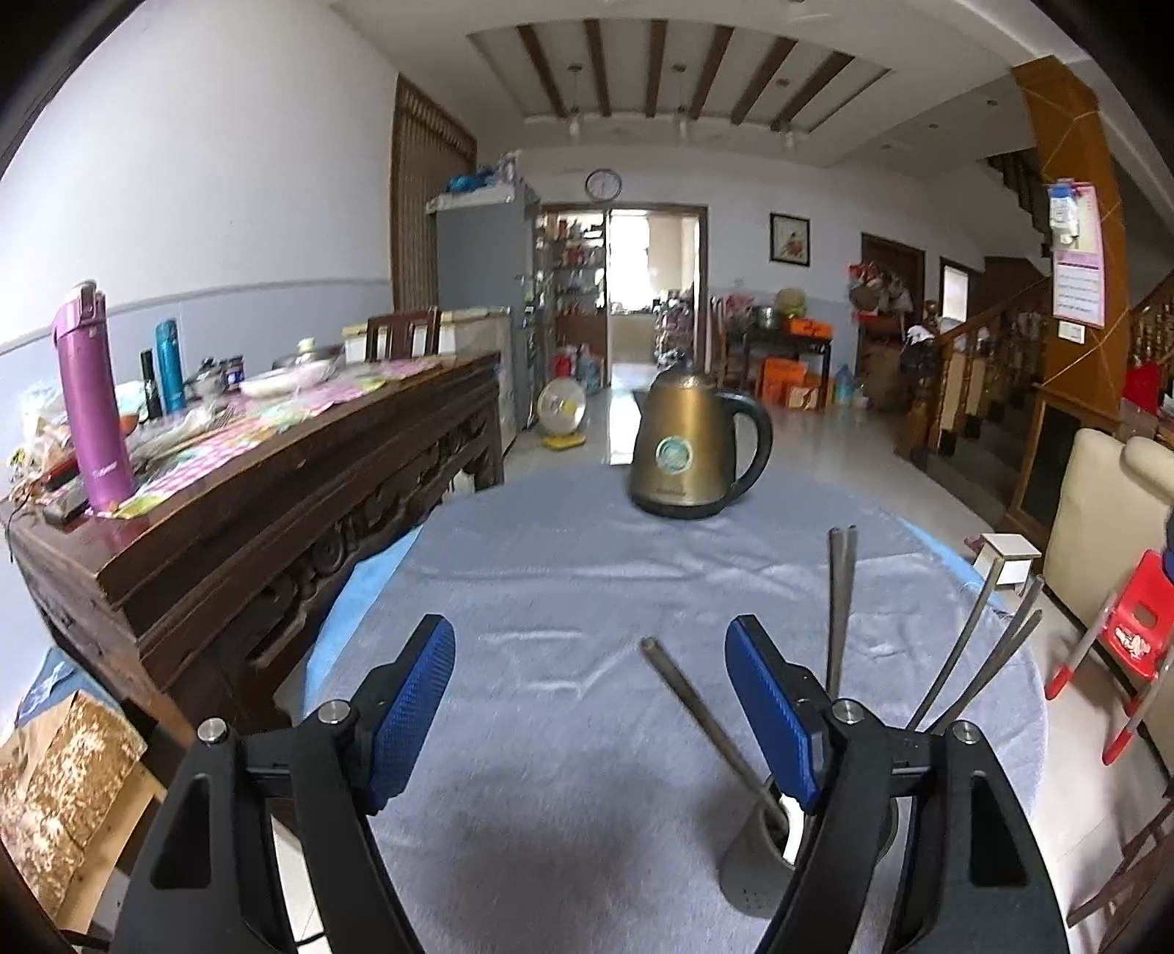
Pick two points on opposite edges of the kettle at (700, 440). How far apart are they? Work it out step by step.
Real size ≈ 20.9 cm
Opposite edges: (694, 519), (706, 377)
Size in the image = sqrt((706 - 694)^2 + (519 - 377)^2) = 143 px
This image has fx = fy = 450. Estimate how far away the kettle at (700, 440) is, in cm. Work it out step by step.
Depth = focal length * real size / size in the image = 450 * 20.9 / 143 = 65.8 cm
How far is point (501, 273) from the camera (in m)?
2.719
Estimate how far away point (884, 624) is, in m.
0.418
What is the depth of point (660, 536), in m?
0.615
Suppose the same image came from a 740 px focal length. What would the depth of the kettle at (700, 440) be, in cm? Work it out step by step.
Depth = focal length * real size / size in the image = 740 * 20.9 / 143 = 108.2 cm
